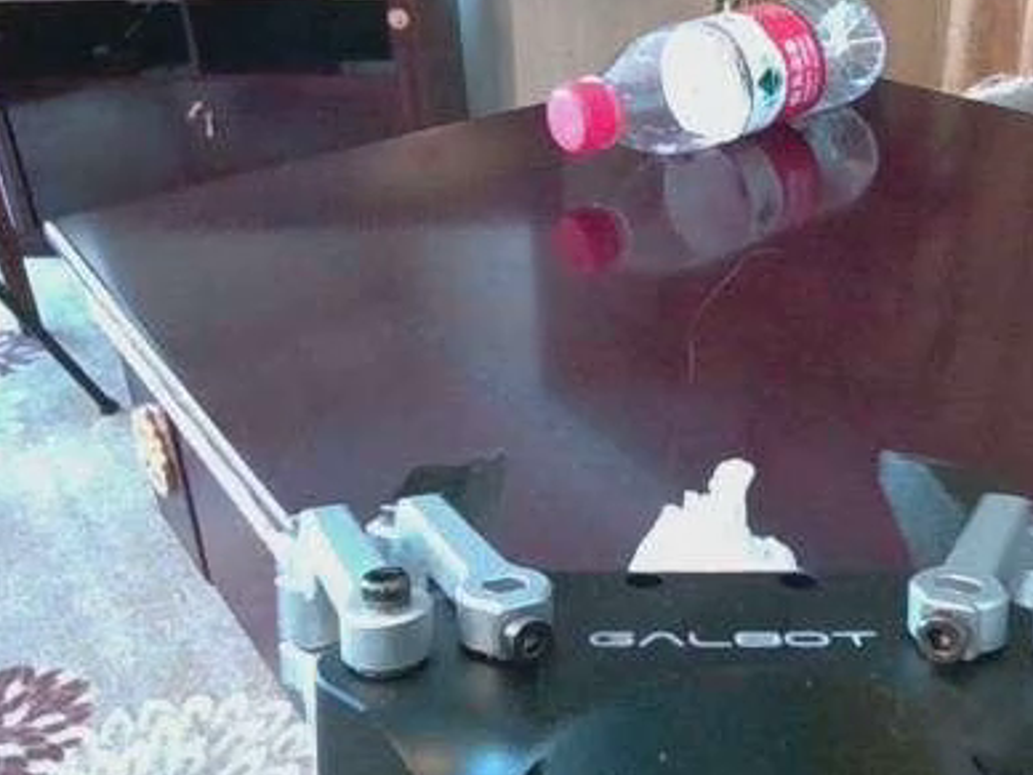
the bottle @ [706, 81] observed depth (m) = 0.50
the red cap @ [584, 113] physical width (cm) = 3
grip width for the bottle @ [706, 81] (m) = 0.06
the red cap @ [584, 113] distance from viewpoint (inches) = 18
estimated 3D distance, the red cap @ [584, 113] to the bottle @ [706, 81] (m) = 0.07
